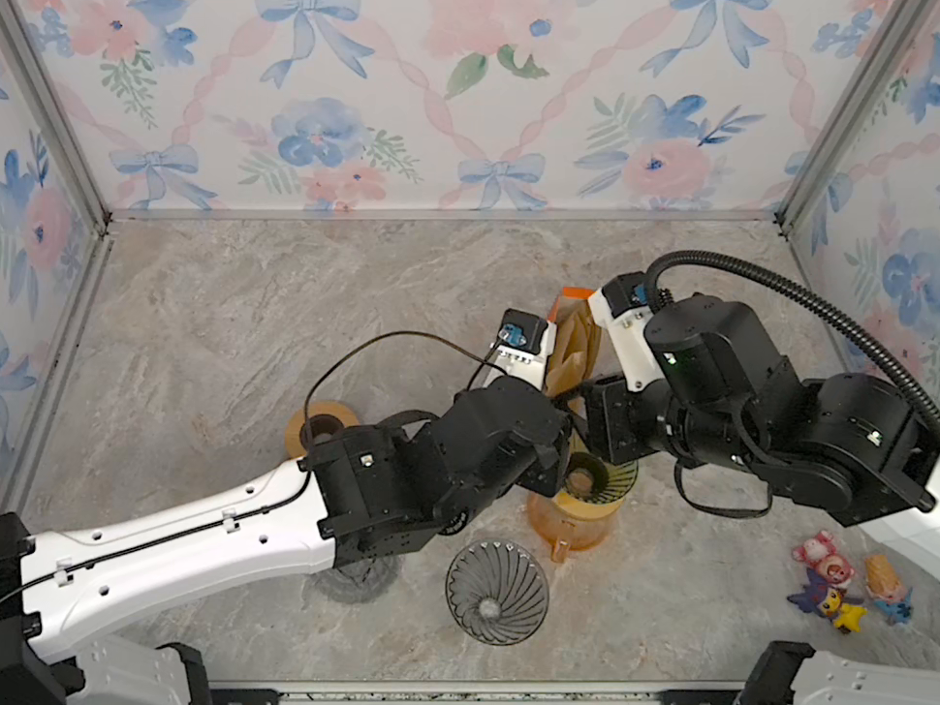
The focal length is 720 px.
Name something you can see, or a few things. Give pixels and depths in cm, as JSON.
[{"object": "colourful toy figure", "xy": [824, 594], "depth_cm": 82.1}, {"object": "clear glass dripper", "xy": [500, 595], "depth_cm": 82.3}]
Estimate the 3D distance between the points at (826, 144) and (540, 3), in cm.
53.3
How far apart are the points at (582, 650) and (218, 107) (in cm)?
89.3
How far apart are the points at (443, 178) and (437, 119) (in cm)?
11.5
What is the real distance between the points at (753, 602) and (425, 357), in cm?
51.0
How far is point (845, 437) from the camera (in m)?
0.426
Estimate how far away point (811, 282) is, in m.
1.221
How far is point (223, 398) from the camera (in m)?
1.018
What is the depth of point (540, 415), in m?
0.492
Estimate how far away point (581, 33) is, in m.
1.033
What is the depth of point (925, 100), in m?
0.972
